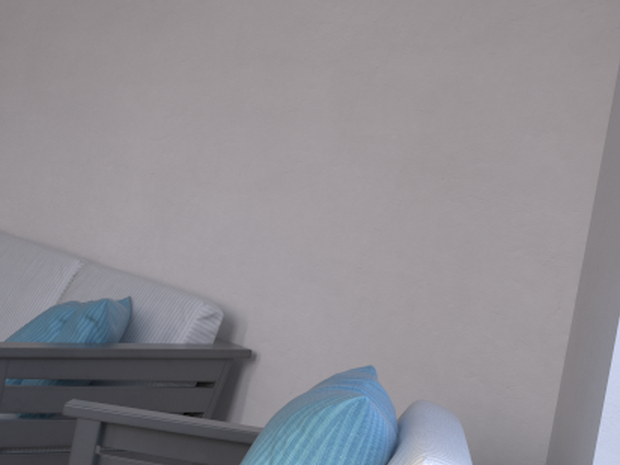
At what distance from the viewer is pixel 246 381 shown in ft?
12.3

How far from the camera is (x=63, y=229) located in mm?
4582

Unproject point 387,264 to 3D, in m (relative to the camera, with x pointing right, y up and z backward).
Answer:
(0.19, -0.08, -3.39)

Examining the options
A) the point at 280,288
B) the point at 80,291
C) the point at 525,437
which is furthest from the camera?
the point at 80,291

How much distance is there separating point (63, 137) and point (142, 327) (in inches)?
46.9

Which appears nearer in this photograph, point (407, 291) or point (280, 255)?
point (407, 291)

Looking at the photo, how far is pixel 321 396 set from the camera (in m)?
2.17

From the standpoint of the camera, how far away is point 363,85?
11.6 ft

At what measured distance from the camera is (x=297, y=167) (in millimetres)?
3694

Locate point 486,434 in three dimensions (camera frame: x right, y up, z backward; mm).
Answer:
(395, -451, -3088)

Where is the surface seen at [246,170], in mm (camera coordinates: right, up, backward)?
(-186, 179, -3862)

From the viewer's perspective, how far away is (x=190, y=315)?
3.64 metres

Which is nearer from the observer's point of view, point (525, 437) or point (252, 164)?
point (525, 437)

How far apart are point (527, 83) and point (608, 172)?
0.40 meters

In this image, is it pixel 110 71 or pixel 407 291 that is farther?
pixel 110 71

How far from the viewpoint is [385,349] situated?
3.36 metres

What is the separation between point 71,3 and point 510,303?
2343 millimetres

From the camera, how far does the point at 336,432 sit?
2.06 metres

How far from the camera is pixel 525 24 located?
3.14 m

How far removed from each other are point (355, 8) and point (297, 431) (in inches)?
69.1

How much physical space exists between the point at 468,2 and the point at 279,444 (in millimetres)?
1537

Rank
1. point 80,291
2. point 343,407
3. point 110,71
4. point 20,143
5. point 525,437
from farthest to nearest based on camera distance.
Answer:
point 20,143, point 110,71, point 80,291, point 525,437, point 343,407

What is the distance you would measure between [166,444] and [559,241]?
0.98 m
